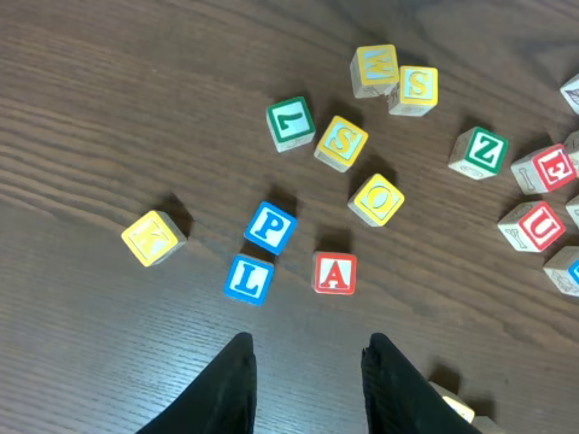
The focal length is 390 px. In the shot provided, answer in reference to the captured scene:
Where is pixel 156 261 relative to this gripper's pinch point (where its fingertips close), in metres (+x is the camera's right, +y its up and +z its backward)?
(-0.101, 0.001, -0.196)

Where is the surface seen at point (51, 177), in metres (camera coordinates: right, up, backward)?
(-0.187, 0.031, -0.314)

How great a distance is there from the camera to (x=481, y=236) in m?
0.324

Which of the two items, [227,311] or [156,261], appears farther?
[227,311]

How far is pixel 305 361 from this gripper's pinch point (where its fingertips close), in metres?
0.234

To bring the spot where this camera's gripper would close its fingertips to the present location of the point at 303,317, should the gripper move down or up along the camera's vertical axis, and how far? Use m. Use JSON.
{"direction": "down", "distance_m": 0.047}

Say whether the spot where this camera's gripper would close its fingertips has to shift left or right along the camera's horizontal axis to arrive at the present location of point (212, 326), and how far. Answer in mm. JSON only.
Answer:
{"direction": "left", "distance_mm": 64}

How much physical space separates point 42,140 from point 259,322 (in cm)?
22.4

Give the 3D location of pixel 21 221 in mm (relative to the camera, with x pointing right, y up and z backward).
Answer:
(-208, -3, -312)

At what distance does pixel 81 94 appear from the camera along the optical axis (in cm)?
31.8

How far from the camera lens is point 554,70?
1.094ft

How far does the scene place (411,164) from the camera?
32.5cm

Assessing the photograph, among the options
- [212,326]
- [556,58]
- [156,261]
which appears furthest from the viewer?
[556,58]

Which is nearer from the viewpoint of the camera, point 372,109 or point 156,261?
point 156,261

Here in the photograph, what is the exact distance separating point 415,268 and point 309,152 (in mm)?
130

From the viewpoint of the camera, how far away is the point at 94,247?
31.3 centimetres

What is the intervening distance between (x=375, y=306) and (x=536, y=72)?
24.9cm

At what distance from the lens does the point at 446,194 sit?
12.78 inches

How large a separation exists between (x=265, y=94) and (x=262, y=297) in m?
0.163

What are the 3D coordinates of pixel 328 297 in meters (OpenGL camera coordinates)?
(0.032, -0.065, -0.317)

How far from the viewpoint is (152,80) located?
1.051 feet

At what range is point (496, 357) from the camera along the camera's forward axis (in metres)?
0.320

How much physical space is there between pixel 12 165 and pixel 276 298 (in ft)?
0.760

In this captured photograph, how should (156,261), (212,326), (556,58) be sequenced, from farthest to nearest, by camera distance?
(556,58) > (212,326) > (156,261)

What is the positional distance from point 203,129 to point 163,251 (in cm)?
10.4

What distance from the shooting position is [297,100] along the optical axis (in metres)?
0.293
